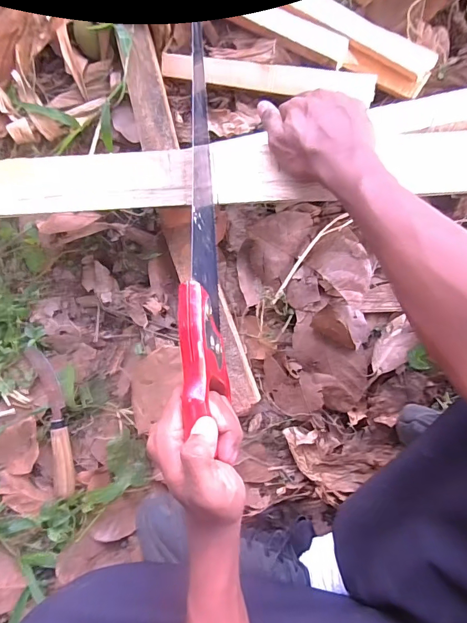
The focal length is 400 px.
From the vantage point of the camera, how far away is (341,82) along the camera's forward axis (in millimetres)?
436

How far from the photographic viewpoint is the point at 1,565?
0.504m

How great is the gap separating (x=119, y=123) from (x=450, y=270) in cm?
42.2

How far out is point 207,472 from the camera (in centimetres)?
26.1

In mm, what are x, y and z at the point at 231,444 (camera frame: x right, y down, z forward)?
(-1, 100, 304)

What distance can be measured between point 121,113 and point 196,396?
38.6 centimetres

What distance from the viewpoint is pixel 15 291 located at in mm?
525

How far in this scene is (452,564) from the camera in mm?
308

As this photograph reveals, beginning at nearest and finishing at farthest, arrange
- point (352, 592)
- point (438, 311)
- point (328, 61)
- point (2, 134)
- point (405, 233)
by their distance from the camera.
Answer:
1. point (438, 311)
2. point (405, 233)
3. point (352, 592)
4. point (328, 61)
5. point (2, 134)

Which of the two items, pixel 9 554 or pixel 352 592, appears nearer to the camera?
pixel 352 592

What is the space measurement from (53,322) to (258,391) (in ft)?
0.901

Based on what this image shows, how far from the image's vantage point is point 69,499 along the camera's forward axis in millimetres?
486

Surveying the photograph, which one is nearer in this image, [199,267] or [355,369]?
[199,267]

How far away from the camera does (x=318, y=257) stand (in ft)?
1.460

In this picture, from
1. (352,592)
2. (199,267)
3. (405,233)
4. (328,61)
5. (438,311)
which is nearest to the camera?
(438,311)

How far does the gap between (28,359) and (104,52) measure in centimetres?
38.5

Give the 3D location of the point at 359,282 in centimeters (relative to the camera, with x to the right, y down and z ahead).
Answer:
(12.9, -3.0, 41.0)

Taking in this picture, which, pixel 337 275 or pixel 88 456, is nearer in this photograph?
pixel 337 275

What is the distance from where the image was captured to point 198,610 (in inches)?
11.06

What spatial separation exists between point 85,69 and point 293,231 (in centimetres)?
32.3

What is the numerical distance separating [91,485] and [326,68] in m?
0.554

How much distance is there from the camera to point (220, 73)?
0.461m

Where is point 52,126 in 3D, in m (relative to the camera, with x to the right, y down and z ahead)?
(-0.214, -0.219, 0.475)
